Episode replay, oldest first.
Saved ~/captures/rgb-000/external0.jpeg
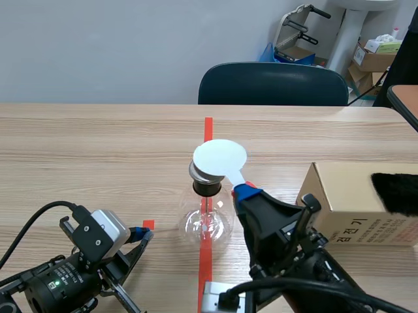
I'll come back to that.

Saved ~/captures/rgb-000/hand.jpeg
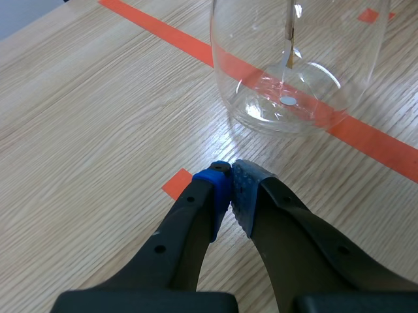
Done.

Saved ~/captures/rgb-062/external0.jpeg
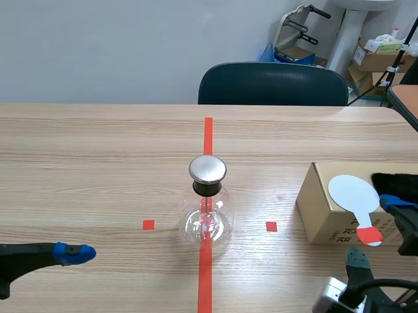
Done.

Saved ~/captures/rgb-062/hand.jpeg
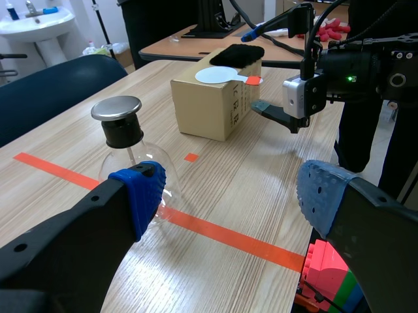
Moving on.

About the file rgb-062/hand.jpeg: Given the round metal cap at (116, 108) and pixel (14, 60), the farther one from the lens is pixel (14, 60).
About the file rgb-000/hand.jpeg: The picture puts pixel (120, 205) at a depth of seven inches.
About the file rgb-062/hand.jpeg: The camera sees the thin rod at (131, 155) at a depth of eleven inches.
